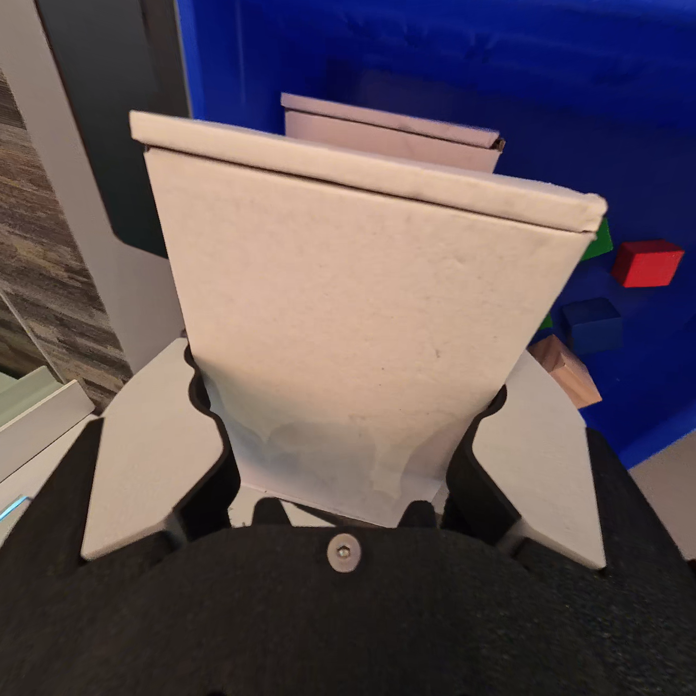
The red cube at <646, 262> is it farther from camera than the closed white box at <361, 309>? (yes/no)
Yes
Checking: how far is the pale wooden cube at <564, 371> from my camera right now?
19.4 cm
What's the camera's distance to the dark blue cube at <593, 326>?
18.5 cm
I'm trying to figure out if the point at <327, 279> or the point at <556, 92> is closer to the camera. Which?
The point at <327, 279>
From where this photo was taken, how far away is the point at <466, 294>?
7.3 cm
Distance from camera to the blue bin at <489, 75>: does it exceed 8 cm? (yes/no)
Yes
